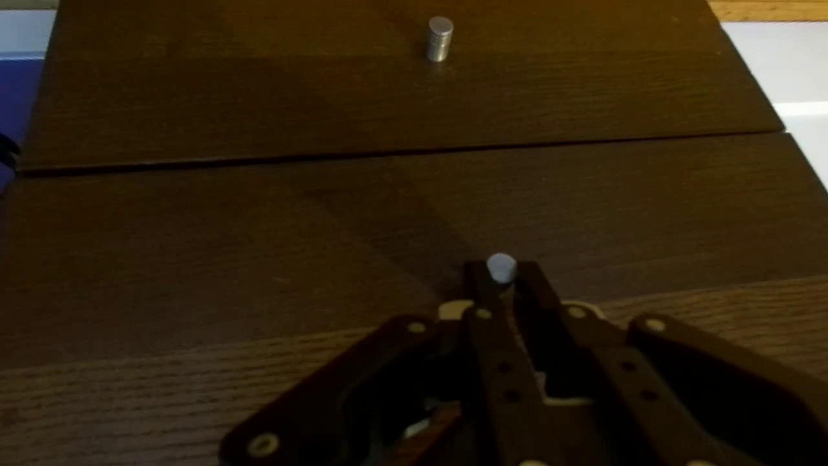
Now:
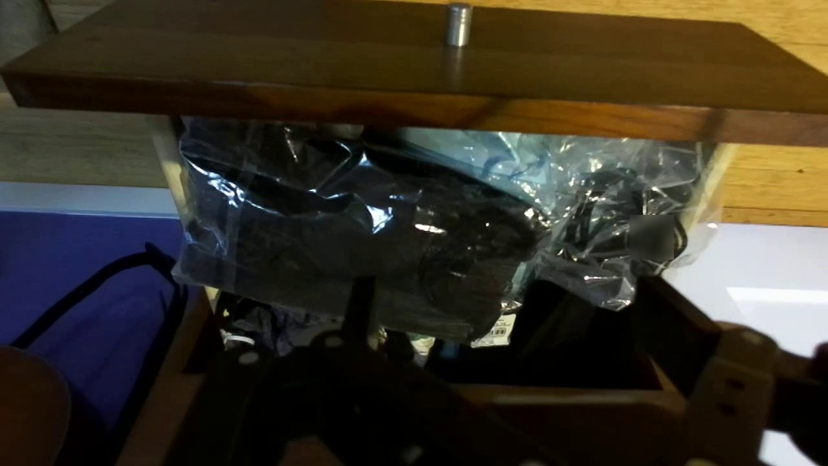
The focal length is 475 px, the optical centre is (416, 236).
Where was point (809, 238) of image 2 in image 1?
[806, 37]
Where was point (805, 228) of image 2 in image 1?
[803, 24]
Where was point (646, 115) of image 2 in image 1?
out of view
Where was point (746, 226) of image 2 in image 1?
[743, 26]
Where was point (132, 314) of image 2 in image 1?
out of view
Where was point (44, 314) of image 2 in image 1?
out of view
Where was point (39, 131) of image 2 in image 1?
out of view
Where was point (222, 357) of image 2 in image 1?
on the gripper
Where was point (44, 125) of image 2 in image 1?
out of view
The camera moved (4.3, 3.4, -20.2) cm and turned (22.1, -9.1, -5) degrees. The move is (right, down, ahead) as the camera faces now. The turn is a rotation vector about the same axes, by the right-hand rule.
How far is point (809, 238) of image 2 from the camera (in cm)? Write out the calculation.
Same point in image 1: (806, 37)
Lens distortion: small
Without the rotation = (806, 37) rotated by (-22.1, 9.1, 5) degrees = (924, 256)
Shift in x = 924 - 809 = 115 px
Pixels from centre = 924 - 416 = 508 px
Depth = (focal length · move right - pixels from centre · move ahead) / shift = (475 · 4.3 - 508 · (-20.2)) / 115 = (2042.5 - (-10261.6)) / 115 = 12304.1 / 115 = 107.0 cm
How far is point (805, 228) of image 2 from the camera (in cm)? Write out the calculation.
Same point in image 1: (803, 24)
Lens distortion: small
Without the rotation = (803, 24) rotated by (-22.1, 9.1, 5) degrees = (917, 243)
Shift in x = 917 - 805 = 112 px
Pixels from centre = 917 - 416 = 501 px
Depth = (focal length · move right - pixels from centre · move ahead) / shift = (475 · 4.3 - 501 · (-20.2)) / 112 = (2042.5 - (-10120.2)) / 112 = 12162.7 / 112 = 108.6 cm
